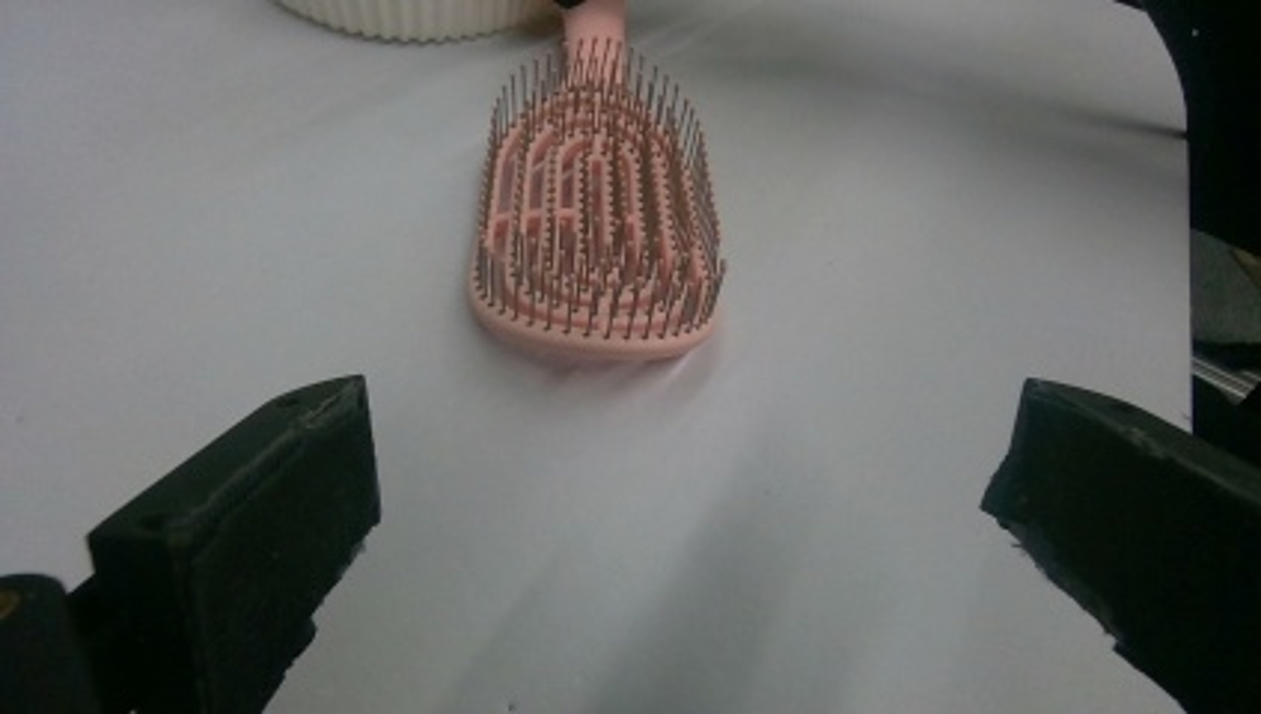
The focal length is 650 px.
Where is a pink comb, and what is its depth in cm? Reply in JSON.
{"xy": [596, 263], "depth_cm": 18.2}
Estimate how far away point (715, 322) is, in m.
0.20
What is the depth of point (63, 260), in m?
0.17
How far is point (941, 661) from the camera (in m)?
0.14
